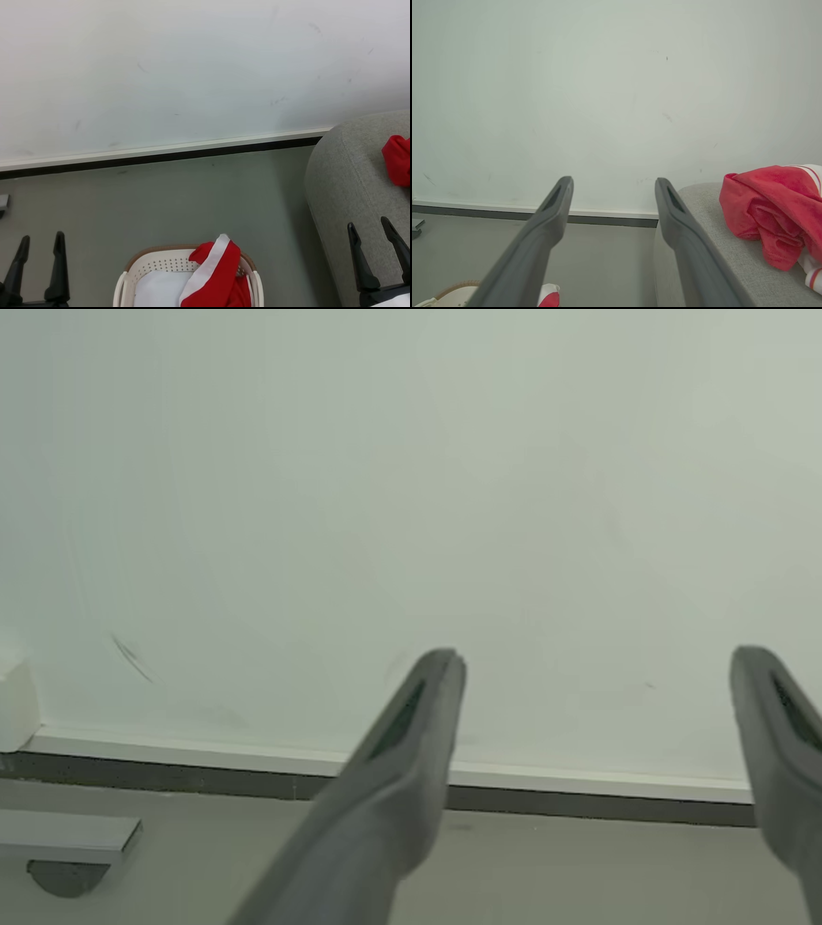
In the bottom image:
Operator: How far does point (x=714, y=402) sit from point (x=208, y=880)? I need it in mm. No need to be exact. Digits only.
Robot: 686
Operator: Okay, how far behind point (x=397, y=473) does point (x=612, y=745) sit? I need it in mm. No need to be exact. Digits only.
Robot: 112
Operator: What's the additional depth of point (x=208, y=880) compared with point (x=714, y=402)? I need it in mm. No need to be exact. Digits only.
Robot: 177
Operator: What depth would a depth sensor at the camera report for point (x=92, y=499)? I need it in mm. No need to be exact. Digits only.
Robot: 694
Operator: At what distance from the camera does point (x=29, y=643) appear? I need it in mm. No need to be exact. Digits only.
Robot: 778
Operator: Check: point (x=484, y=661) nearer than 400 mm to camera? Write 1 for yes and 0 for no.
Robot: 0
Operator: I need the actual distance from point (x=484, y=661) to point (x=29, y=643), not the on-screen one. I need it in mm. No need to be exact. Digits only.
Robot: 464
